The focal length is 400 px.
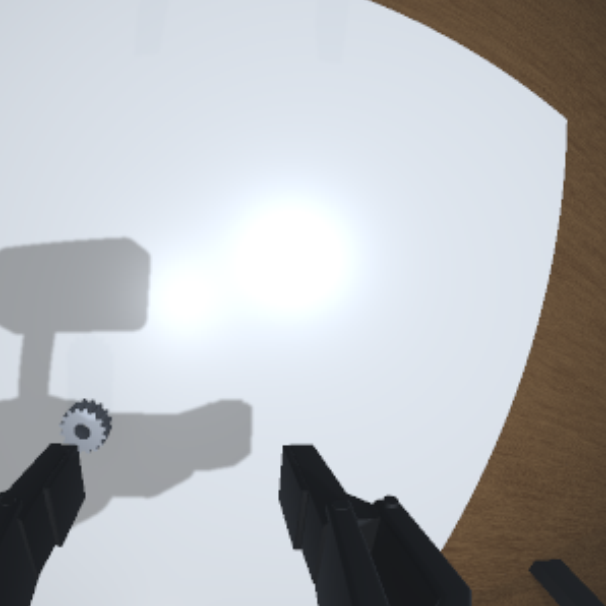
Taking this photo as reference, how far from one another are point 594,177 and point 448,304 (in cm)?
150.8

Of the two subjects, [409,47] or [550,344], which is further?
[550,344]

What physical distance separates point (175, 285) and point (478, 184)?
19.6cm

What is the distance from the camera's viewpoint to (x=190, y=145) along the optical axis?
195 mm

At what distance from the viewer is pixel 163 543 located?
209 millimetres

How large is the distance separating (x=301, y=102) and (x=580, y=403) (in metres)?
1.597

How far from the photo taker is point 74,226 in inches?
7.22

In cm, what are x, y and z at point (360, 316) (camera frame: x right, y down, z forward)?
(3.3, 0.7, 22.4)

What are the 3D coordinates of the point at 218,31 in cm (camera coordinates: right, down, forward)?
(-3.7, -15.9, 19.3)

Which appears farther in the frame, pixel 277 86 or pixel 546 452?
pixel 546 452

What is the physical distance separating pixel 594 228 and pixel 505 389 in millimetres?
1408

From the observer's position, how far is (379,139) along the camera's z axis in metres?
0.219

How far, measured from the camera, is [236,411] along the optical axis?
0.697ft

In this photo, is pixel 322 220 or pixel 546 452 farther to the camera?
pixel 546 452

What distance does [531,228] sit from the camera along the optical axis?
25.0cm

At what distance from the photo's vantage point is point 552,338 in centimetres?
120.1

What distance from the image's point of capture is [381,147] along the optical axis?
0.220 m

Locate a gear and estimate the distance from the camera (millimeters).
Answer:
[82, 434], 183 millimeters
